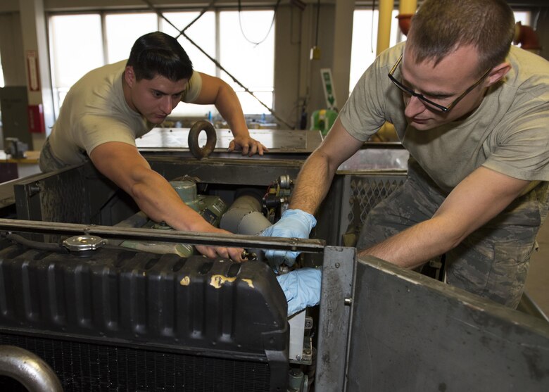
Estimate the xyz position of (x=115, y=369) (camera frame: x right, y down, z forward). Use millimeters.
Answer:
(-275, 300, 714)

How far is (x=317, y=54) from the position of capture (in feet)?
16.0

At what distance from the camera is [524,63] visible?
96cm

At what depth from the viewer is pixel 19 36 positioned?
5898 millimetres

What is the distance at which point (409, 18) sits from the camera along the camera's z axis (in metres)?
2.79

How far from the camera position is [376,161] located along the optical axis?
6.84 ft

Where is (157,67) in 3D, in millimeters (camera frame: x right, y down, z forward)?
(-354, -387, 1247)

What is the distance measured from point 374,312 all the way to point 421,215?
0.85 m

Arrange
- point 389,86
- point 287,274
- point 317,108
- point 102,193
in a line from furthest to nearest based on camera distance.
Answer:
point 317,108 > point 102,193 > point 389,86 > point 287,274

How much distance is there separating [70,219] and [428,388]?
1.10 metres

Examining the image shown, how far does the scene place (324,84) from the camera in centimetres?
437

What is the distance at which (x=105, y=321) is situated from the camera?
675 millimetres

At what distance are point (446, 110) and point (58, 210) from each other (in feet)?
3.47

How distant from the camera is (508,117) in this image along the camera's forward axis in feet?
3.03

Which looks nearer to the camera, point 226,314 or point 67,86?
point 226,314

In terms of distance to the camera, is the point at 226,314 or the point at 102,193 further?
the point at 102,193

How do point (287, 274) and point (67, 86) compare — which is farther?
point (67, 86)

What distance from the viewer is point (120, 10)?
5684mm

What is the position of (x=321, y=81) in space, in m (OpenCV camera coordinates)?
(0.59, -1.44, 5.17)

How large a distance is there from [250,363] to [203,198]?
0.71 meters

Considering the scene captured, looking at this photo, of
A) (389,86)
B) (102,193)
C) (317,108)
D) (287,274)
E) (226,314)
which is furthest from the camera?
(317,108)

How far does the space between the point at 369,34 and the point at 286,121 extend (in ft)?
5.21

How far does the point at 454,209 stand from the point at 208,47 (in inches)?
213
